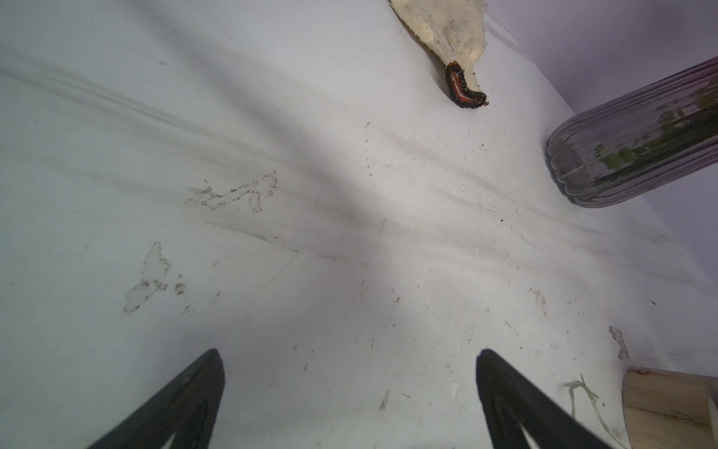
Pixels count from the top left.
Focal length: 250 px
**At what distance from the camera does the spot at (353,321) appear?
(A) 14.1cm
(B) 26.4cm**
A

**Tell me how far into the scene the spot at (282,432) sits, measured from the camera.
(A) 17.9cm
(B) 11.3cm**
B

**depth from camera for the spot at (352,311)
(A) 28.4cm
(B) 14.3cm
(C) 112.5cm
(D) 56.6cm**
B

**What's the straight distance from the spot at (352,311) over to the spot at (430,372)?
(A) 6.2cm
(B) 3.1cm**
A

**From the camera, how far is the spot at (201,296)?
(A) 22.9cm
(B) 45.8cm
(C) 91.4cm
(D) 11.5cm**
D

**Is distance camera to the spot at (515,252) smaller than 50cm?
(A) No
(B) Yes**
B

